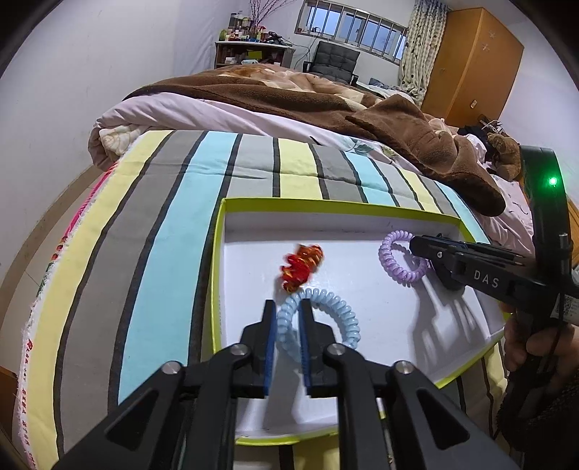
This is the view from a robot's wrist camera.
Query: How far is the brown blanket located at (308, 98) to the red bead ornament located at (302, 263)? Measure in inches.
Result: ~24.1 in
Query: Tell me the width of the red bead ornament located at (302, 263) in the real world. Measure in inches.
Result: Around 0.8 in across.
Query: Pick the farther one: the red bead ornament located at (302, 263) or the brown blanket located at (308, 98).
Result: It's the brown blanket.
